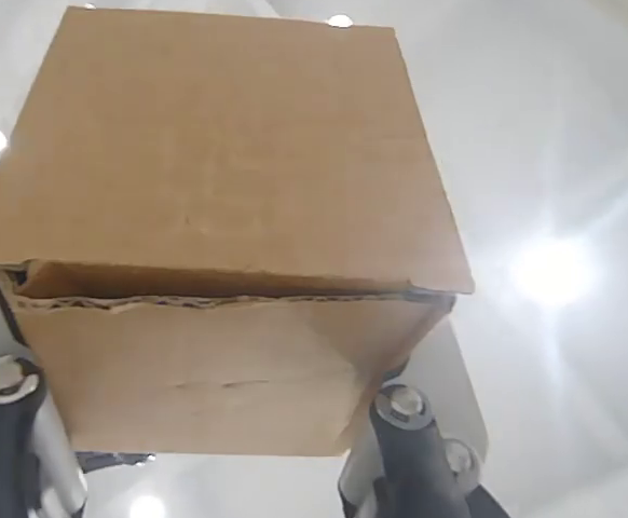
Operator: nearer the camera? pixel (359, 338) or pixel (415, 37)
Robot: Pixel (359, 338) is the nearer one.
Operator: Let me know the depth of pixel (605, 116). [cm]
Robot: It's 555cm away.
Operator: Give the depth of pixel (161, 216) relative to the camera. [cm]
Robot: Its depth is about 8cm.
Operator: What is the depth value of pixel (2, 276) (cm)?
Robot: 7cm, roughly.
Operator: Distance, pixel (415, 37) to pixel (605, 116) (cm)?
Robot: That's roughly 206cm.
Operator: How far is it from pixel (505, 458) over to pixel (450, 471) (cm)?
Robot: Just about 619cm.
